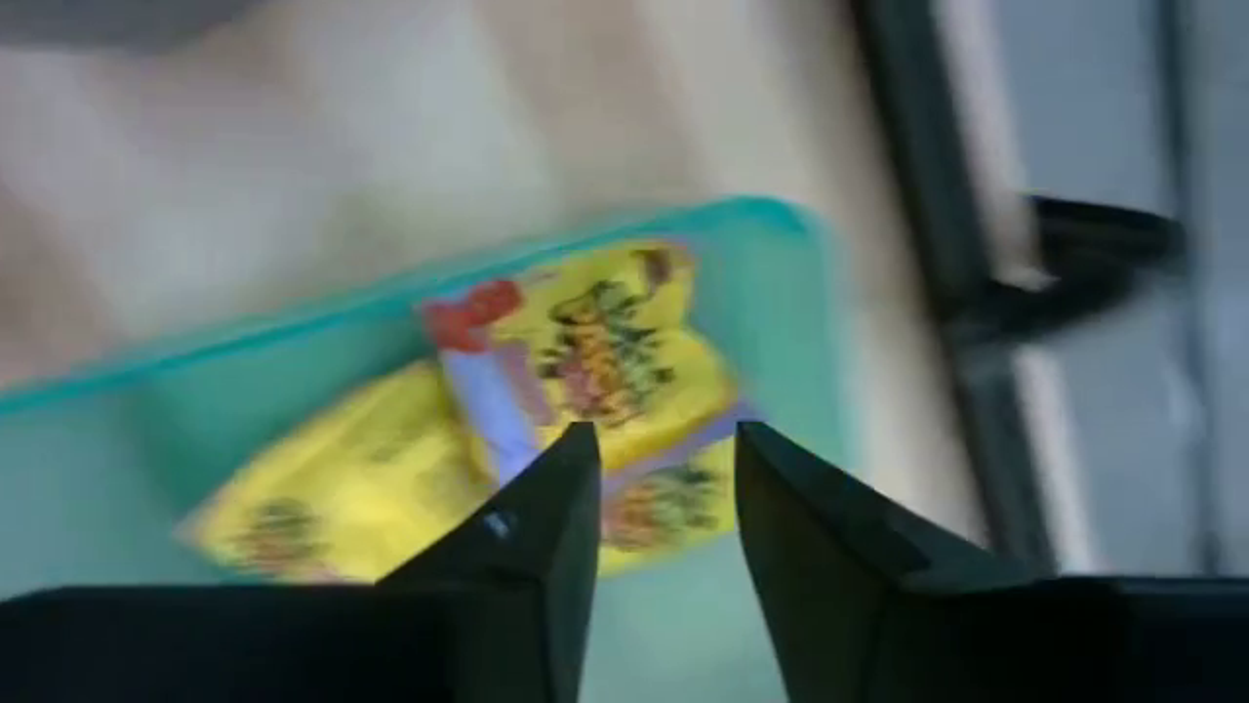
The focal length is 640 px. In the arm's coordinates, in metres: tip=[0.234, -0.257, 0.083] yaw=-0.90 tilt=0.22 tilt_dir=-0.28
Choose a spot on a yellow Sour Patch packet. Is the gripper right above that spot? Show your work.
Yellow Sour Patch packet: pixel (354, 495)
Spot straight below the gripper: (616, 365)
Gap right in the image ≈ -0.072 m
Gap up in the image ≈ -0.037 m
Image right, in the arm's axes = (cos(yaw), sin(yaw)) = (cos(-0.90), sin(-0.90)) = (0.622, -0.783)
Image up, in the arm's axes = (-sin(yaw), cos(yaw)) = (0.783, 0.622)
Move = gap right * image right + gap up * image up = -0.072 * (0.622, -0.783) + (-0.037) * (0.783, 0.622) = (-0.074, 0.033) m
Target = tip + move = (0.234, -0.257) + (-0.074, 0.033) = (0.160, -0.224) m
Distance to move = sqrt((-0.074)^2 + 0.033^2) = 0.081 m
Lined up (within 0.02 m)? 0.081 >= 0.02, so no
